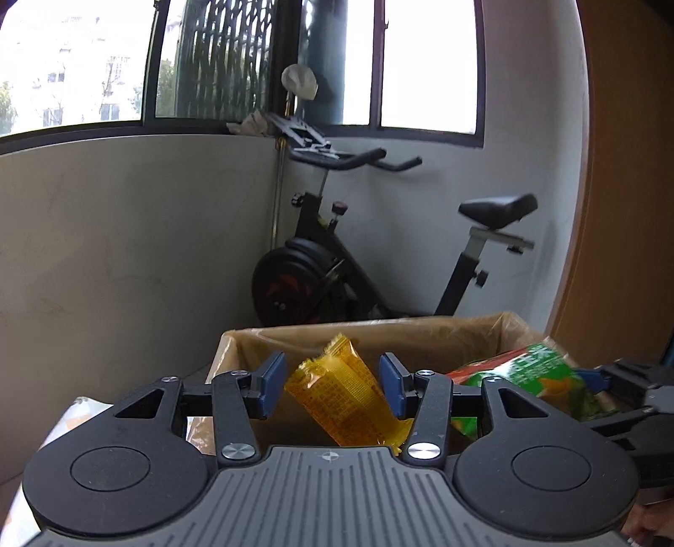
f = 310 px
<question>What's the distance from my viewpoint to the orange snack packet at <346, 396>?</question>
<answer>12.8 centimetres</answer>
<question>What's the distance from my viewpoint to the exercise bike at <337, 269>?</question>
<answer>109.3 centimetres</answer>
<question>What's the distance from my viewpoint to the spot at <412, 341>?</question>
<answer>28.0 centimetres</answer>
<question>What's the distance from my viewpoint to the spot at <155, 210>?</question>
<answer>92.3 centimetres</answer>
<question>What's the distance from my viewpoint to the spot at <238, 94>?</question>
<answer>131.6 centimetres</answer>
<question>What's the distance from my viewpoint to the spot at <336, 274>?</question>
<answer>109.4 centimetres</answer>
